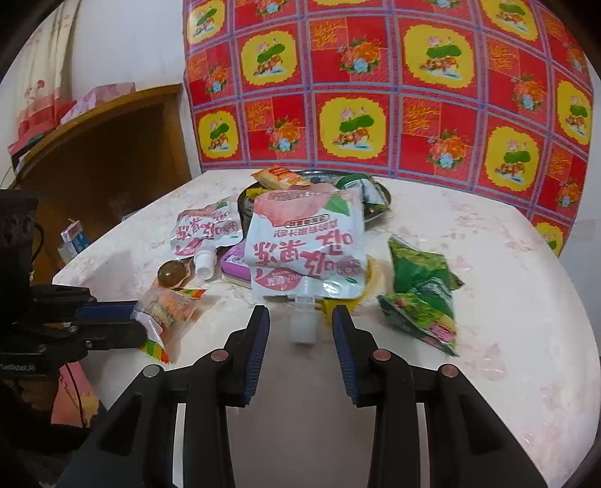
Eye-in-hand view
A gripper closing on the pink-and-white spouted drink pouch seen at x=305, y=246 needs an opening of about 67mm.
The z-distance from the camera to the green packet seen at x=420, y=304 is 106mm.
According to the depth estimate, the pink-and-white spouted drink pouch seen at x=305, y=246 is 126mm from the camera.
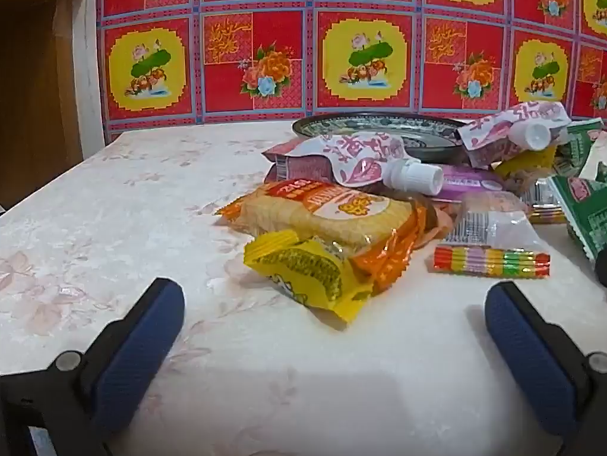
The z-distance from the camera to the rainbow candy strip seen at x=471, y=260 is 136mm.
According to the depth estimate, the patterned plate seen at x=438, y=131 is 367mm from the camera.
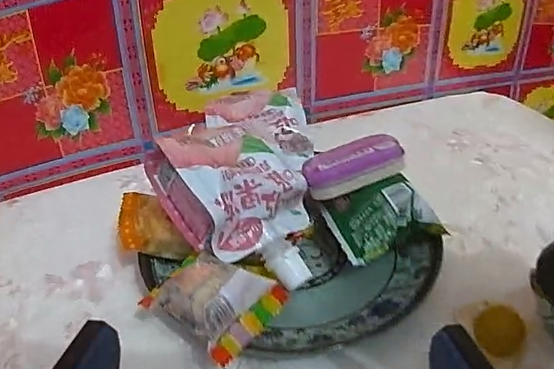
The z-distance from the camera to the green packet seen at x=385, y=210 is 241mm.
